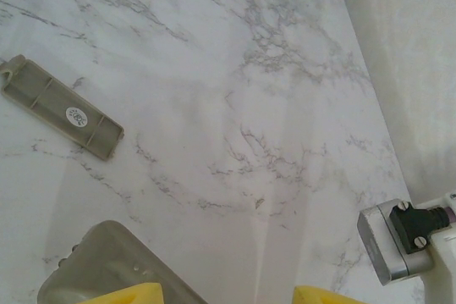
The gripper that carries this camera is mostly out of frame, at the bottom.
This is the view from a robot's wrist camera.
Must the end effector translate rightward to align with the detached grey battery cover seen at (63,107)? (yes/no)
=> no
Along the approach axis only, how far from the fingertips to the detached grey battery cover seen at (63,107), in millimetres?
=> That'd be 95 mm.
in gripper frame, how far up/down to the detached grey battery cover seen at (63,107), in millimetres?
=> It's 31 mm up.
